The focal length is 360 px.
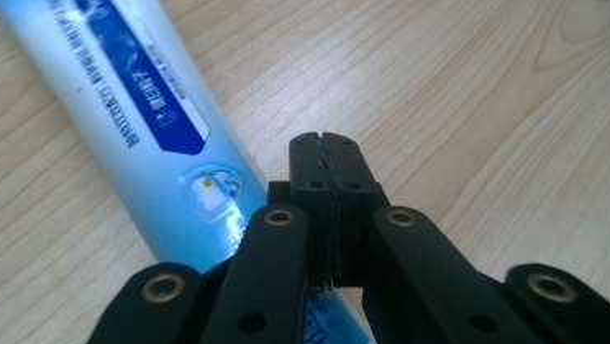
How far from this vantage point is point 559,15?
0.589 feet

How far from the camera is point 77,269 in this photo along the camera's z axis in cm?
10.9

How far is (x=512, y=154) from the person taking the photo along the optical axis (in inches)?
5.82

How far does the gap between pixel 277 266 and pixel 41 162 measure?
0.339 ft

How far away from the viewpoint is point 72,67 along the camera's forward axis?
10.2cm

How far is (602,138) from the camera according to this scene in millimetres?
159

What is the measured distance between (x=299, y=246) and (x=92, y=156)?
0.093 meters

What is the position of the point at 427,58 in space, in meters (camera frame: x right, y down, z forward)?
(0.054, -0.050, 0.156)

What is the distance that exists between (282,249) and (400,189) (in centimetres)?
8.0

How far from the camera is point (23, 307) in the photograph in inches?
4.07

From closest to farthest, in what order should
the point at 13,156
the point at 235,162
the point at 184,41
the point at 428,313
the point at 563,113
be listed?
the point at 428,313 → the point at 235,162 → the point at 13,156 → the point at 184,41 → the point at 563,113

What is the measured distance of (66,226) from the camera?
0.112m

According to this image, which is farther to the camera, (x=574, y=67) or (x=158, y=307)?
(x=574, y=67)

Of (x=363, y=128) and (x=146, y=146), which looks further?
(x=363, y=128)

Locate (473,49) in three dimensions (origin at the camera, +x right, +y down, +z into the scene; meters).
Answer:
(0.076, -0.056, 0.162)

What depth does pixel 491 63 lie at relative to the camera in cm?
16.2

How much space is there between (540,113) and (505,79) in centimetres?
2.1

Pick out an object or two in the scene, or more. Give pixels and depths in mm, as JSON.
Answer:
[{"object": "tube", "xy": [125, 102], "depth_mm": 99}]
